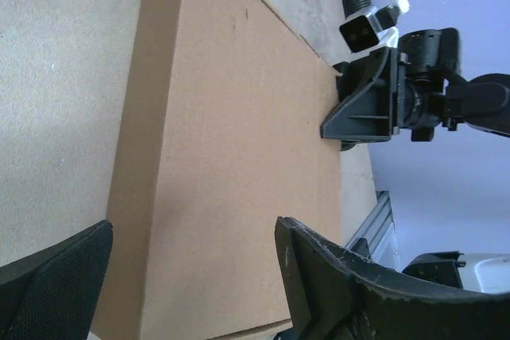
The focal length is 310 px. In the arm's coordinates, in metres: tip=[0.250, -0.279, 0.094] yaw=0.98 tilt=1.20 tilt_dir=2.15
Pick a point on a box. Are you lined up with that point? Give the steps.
Box: pixel (227, 163)
Going straight down, the gripper lands at: (170, 222)
Offset right in the picture: about 0.046 m
Offset up in the picture: about 0.039 m
Picture right, in the arm's axes = (cos(yaw), sin(yaw)) = (cos(0.98), sin(0.98)) = (0.557, 0.830)
Picture up, in the arm's axes = (-sin(yaw), cos(yaw)) = (-0.830, 0.557)
Move = offset right * picture right + offset up * picture up = 0.046 * (0.557, 0.830) + 0.039 * (-0.830, 0.557) = (-0.007, 0.060) m
Goal = tip + move = (0.250, -0.279) + (-0.007, 0.060) = (0.243, -0.219) m
Length of the move = sqrt((-0.007)^2 + 0.060^2) = 0.060 m
Lined up (within 0.02 m)? 0.060 >= 0.02, so no
